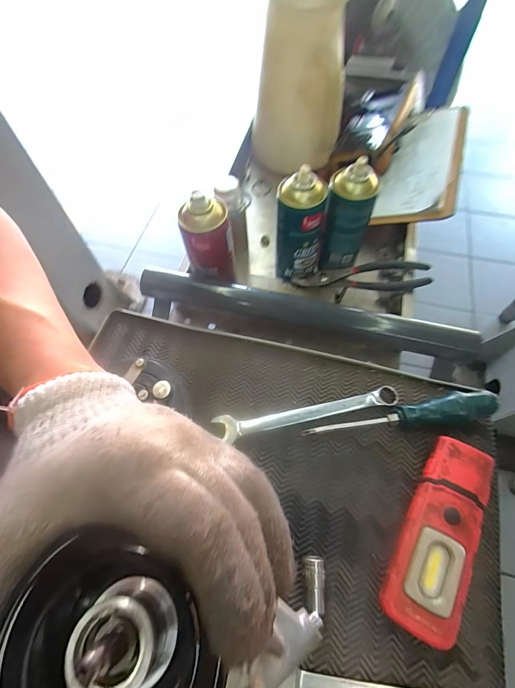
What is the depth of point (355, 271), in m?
0.492
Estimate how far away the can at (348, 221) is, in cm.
48.1
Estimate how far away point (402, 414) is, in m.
0.334
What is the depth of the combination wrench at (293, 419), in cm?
36.5
